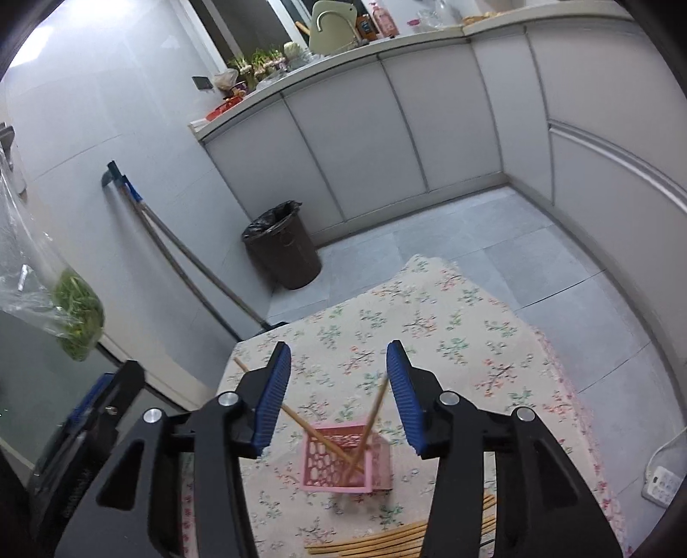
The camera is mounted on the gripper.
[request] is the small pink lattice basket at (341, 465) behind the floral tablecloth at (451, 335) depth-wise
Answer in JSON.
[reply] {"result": false}
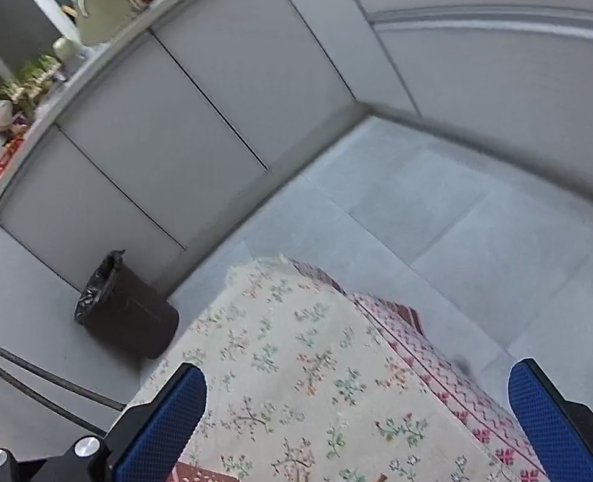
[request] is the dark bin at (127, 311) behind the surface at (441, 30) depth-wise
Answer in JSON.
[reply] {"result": true}
